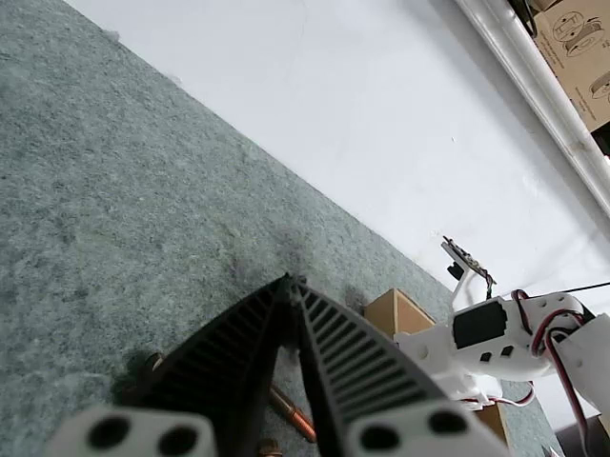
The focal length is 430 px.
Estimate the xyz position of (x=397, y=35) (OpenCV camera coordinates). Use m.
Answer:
(0.088, -0.181, 0.406)

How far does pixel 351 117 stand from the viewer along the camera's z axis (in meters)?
0.459

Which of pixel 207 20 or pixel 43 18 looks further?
pixel 207 20

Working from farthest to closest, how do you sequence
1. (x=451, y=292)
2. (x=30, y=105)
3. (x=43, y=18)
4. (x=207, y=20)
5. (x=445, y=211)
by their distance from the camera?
(x=451, y=292) > (x=445, y=211) > (x=207, y=20) > (x=43, y=18) > (x=30, y=105)

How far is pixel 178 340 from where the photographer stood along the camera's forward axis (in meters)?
0.242

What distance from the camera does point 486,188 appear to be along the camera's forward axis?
0.542 metres

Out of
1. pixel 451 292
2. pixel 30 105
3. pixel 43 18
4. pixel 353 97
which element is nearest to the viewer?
pixel 30 105

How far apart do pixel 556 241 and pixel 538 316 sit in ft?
1.403

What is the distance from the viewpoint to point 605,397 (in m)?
0.210

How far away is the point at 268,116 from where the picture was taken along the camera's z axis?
1.475ft

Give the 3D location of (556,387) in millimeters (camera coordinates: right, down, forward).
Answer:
(477, 303, 818)

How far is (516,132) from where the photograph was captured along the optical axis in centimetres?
49.0

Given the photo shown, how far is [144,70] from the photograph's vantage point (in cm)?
39.0

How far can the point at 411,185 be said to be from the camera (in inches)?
20.73

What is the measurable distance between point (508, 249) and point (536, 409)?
0.234 meters

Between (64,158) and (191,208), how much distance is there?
0.089 metres

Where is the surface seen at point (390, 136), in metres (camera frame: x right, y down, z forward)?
(0.095, -0.101, 0.478)

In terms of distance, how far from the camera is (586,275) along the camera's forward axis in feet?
2.214

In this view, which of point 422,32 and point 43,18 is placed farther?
point 422,32

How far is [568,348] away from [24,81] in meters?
0.362

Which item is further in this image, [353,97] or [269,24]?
[353,97]

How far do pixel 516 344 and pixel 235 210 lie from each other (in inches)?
9.00

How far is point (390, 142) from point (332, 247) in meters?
0.138
